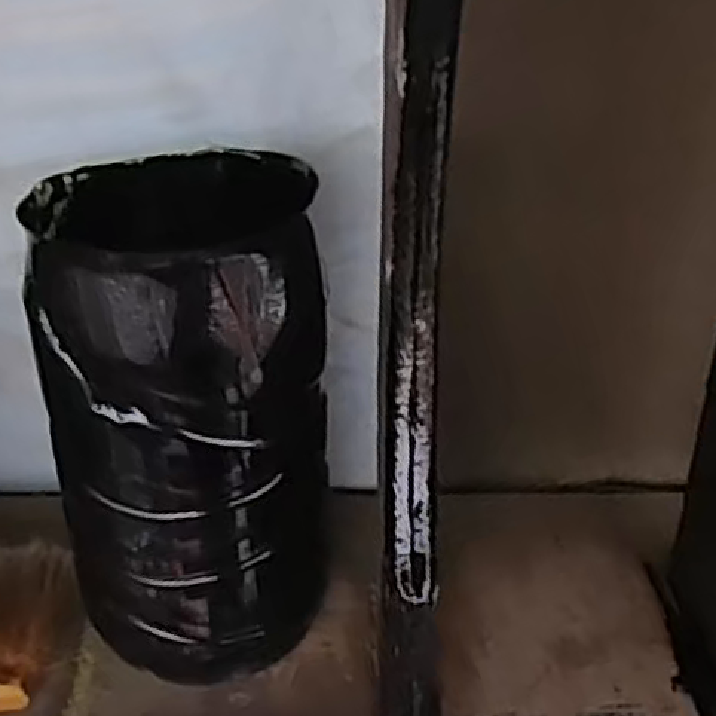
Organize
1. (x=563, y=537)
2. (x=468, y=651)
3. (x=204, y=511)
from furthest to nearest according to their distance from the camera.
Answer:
(x=563, y=537), (x=468, y=651), (x=204, y=511)

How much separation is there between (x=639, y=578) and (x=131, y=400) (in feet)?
0.663

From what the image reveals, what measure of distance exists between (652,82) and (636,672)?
194mm

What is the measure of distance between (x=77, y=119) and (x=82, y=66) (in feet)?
0.061

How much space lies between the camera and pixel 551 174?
34.8 centimetres

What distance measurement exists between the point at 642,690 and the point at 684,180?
169 millimetres

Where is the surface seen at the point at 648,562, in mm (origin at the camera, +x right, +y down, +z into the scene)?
(105, 75, 357)

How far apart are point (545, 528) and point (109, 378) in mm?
195

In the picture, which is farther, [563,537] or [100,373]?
[563,537]

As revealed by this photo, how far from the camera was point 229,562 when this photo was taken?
29.8 centimetres

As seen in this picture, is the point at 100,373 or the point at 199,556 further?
the point at 199,556

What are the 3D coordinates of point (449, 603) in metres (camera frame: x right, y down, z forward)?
(0.032, 0.087, 0.338)

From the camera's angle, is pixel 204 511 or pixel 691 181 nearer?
pixel 204 511

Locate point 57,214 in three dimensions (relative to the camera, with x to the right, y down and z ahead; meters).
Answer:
(-0.088, -0.042, 0.276)

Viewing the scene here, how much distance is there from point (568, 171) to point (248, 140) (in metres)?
0.113

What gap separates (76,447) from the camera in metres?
0.270

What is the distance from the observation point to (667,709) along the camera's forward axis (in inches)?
11.96

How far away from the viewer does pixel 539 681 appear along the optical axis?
31.2cm

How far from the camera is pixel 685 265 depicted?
1.126 feet

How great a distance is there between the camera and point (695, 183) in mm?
334

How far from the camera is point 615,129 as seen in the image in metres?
0.339

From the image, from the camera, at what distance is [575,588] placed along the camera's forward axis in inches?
13.63

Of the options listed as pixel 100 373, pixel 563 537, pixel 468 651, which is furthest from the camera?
pixel 563 537
